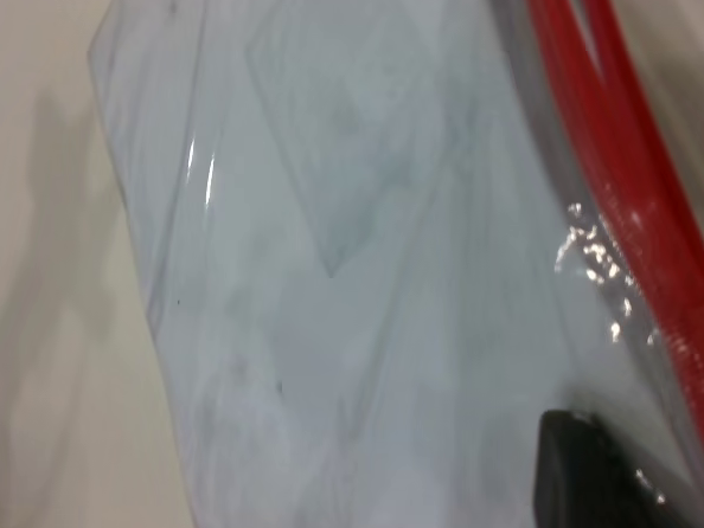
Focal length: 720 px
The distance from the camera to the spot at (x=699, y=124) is 5.4 in.
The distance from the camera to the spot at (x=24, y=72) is 17.4 in.
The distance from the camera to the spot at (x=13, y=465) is 17.8 in.
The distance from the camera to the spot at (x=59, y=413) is 15.7 in.
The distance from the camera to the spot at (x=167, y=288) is 11.9 in.
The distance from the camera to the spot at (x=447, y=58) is 7.3 in.
